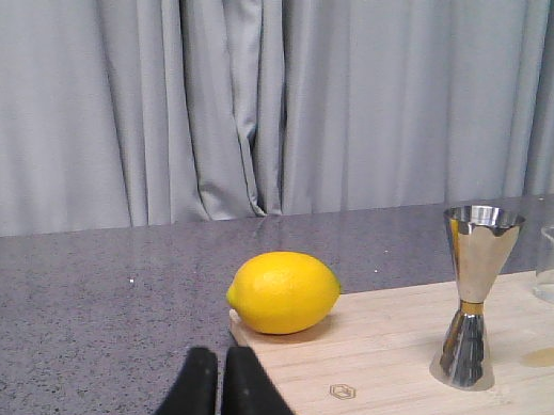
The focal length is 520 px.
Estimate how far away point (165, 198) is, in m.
0.764
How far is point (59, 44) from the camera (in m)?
0.663
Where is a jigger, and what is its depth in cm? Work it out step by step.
Location: (483, 234)
Edges: (452, 385), (486, 205)
Span in pixels = sqrt((486 - 452)**2 + (385 - 205)**2) = 183 px
Real span ~ 12.2 cm
Depth = focal length * real span / span in pixels = 520 * 12.2 / 183 = 34.7 cm
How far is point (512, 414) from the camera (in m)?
0.326
